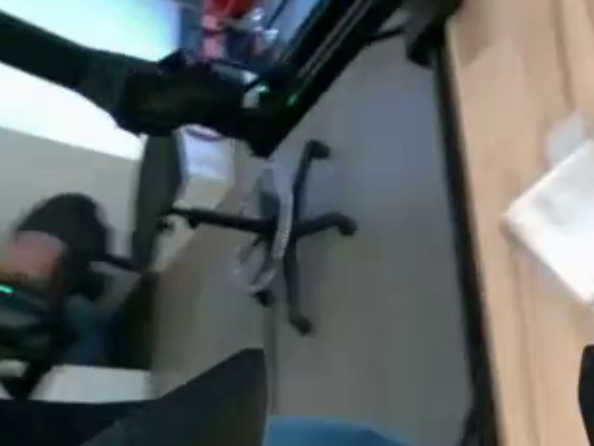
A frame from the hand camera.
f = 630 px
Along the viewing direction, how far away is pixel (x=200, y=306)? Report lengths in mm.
Roughly 3257 mm

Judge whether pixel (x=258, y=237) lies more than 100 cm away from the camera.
Yes

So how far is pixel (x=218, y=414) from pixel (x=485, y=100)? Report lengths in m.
Roughly 0.314 m

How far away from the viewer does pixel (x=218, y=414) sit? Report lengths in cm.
Roughly 7.8 cm

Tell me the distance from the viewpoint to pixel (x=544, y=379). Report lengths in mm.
Roughly 271 mm

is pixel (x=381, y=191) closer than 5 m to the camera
Yes

